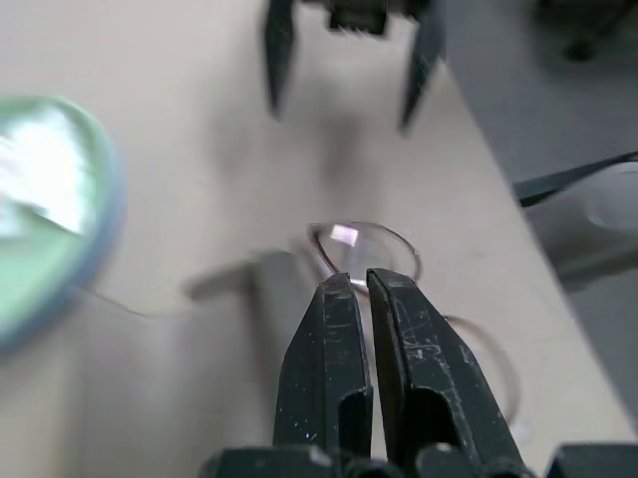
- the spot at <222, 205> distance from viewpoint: 23.2 cm
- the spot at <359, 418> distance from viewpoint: 6.3 cm
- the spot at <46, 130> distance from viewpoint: 24.2 cm
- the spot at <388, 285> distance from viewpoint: 8.6 cm
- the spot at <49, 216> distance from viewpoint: 22.9 cm
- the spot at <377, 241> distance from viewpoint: 21.3 cm
